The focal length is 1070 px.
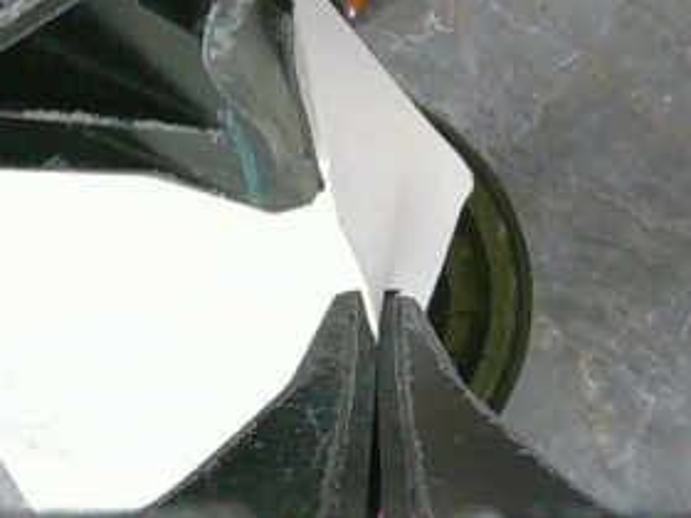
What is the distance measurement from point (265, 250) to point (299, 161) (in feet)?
0.052

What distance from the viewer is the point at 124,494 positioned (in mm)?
158

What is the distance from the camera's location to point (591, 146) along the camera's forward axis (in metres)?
0.425

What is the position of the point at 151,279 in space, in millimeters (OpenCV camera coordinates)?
(-28, 3, 156)

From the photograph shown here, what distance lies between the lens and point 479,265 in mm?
267

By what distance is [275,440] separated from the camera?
95mm

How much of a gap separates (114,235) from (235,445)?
0.071 m

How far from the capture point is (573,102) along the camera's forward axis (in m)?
0.425

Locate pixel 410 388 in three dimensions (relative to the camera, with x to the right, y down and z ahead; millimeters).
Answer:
(7, 13, 107)

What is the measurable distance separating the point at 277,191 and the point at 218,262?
0.048ft

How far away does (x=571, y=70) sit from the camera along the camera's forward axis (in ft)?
1.394

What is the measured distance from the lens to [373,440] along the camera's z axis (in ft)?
0.322

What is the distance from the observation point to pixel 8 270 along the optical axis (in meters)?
0.161

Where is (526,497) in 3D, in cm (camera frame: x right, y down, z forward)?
(1.4, 1.8, 8.0)

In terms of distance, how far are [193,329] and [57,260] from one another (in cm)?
2.4

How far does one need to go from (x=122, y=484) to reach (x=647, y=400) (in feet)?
1.021

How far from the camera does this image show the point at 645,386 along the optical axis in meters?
0.427

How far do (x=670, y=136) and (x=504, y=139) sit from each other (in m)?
0.068
